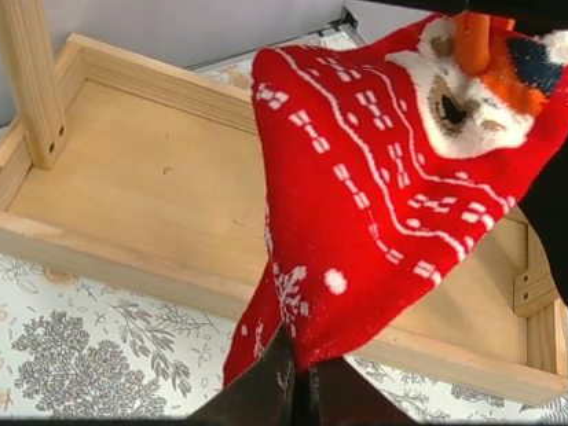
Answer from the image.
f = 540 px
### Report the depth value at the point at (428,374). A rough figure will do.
51 cm

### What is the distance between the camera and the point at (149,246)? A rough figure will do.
52 cm

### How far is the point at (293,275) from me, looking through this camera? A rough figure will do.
12 cm

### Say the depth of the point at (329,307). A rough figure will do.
11 cm

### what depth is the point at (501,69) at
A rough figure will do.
17 cm

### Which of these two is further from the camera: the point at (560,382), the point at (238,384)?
the point at (560,382)

